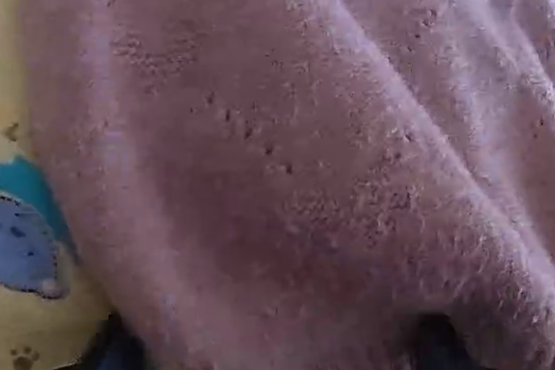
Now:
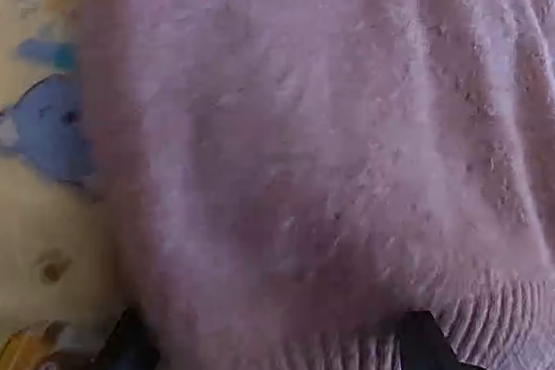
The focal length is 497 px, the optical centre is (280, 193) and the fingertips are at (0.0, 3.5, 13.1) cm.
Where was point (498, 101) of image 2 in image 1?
[490, 164]
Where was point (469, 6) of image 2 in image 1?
[447, 58]
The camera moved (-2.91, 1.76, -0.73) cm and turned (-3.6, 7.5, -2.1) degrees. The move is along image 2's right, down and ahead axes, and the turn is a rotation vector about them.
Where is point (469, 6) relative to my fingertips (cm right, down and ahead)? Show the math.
In image 1: (447, 58)
Lens distortion: too large to triangulate
Depth by eye ~ 14.5 cm
Right of the camera ~ 6.1 cm
Down from the camera ~ -6.1 cm
Offset = (right, down, depth) - fingertips = (6.1, -6.1, 14.5) - (0.0, 3.5, 13.1) = (6.1, -9.6, 1.4) cm
Would closing now pinch that exact spot? no
